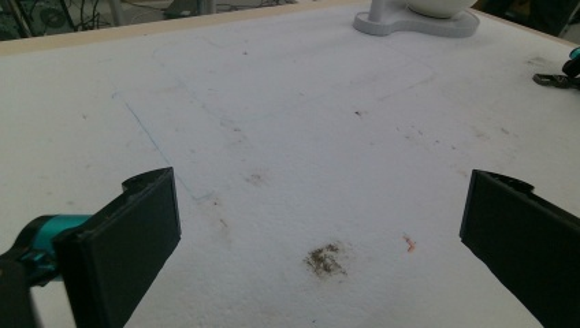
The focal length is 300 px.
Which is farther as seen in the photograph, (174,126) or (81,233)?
(174,126)

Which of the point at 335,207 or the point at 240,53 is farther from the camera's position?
the point at 240,53

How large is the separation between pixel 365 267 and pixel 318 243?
0.098 feet

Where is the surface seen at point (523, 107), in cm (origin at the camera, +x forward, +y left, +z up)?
(33.3, -26.4, 6.5)

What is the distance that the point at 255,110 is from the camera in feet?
0.89

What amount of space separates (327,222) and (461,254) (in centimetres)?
8.4

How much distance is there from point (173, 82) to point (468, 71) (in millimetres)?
364

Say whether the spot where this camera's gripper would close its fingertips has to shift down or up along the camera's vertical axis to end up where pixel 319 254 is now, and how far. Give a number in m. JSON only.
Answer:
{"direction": "down", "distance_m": 0.045}

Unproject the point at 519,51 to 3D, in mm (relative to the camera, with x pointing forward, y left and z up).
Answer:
(464, -361, 178)

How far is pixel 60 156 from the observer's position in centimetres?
20.3

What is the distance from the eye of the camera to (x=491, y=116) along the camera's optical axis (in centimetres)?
31.0

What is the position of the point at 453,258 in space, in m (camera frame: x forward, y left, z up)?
(0.179, -0.099, -0.058)

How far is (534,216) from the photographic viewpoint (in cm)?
7.1

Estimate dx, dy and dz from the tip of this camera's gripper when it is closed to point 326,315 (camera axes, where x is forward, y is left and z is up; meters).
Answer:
(0.033, -0.008, -0.067)

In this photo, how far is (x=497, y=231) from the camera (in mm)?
82

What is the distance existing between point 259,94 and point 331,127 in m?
0.08

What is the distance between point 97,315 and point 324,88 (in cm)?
29.2

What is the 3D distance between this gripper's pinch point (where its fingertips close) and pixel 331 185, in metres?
0.10

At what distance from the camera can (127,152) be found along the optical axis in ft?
0.70

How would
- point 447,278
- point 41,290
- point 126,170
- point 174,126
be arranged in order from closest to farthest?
point 41,290
point 447,278
point 126,170
point 174,126

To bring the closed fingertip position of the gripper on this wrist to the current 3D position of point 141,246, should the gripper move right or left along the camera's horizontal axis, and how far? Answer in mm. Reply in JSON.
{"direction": "left", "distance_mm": 43}

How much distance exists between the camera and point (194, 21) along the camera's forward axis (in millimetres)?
418

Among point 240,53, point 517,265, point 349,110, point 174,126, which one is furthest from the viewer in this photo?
point 240,53

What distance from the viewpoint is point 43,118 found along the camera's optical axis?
0.23 m

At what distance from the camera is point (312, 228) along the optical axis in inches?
7.21

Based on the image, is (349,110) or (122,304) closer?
(122,304)
